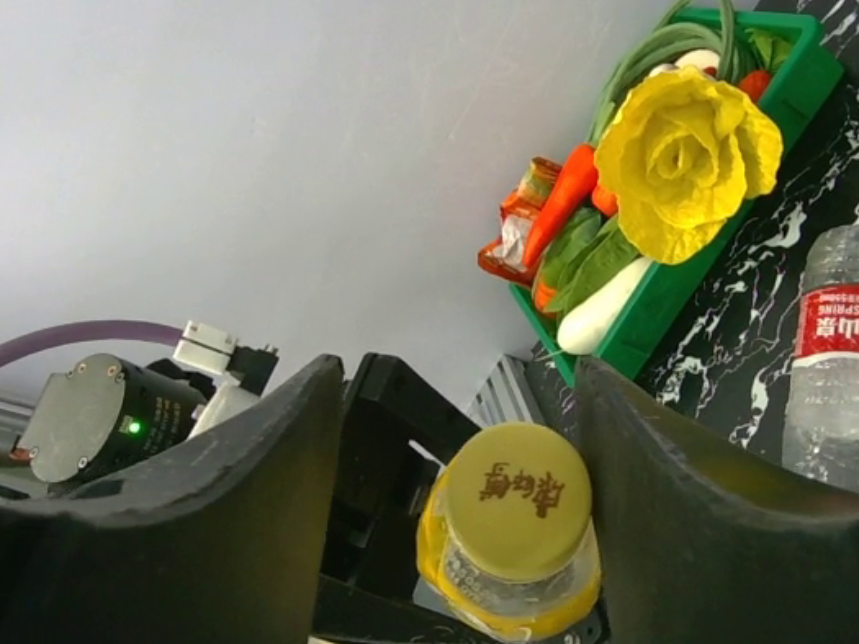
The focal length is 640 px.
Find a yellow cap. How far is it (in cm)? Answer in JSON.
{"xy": [519, 483], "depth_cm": 12.9}
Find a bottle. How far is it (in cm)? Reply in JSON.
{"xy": [853, 355], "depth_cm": 37.6}
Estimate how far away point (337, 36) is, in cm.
66.3
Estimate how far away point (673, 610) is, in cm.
7.8
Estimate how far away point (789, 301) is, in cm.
49.7
